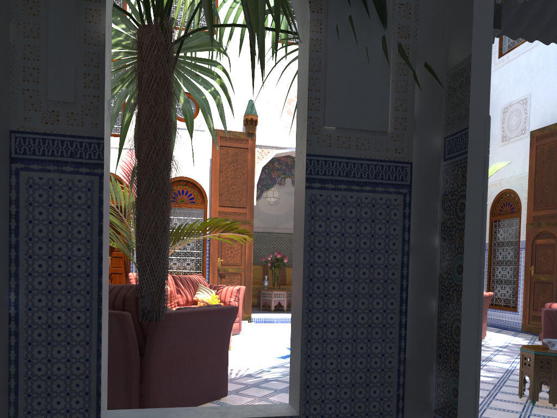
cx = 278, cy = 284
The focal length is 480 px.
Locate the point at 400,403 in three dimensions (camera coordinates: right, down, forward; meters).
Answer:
(0.48, 0.47, 1.89)

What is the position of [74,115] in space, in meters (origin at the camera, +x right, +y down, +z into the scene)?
(-0.68, -0.56, 1.59)

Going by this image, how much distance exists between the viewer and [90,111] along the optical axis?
1.60m

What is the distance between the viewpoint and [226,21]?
2.89 metres

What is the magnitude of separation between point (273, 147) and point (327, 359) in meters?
5.07

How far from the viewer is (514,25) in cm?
269

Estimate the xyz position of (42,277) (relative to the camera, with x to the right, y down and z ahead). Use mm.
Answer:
(-786, -23, 1588)

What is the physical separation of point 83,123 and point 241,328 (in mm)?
4008

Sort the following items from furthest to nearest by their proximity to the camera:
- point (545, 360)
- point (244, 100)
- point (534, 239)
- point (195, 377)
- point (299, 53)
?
1. point (244, 100)
2. point (534, 239)
3. point (545, 360)
4. point (195, 377)
5. point (299, 53)

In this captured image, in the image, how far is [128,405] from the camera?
2244 millimetres

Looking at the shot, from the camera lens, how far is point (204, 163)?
6227 millimetres

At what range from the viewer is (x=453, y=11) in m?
1.84

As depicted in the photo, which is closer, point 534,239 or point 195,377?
point 195,377

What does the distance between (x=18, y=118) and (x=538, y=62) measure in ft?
21.0

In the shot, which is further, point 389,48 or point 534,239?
point 534,239

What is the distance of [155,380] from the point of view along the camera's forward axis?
89.5 inches

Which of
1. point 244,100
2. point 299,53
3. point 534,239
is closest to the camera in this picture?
point 299,53

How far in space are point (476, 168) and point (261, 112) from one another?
5.20 metres

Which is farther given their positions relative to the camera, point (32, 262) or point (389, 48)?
point (389, 48)

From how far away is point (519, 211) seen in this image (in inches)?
247

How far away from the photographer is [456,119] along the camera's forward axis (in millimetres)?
1809

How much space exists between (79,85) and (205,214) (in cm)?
468

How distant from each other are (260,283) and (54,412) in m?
6.93
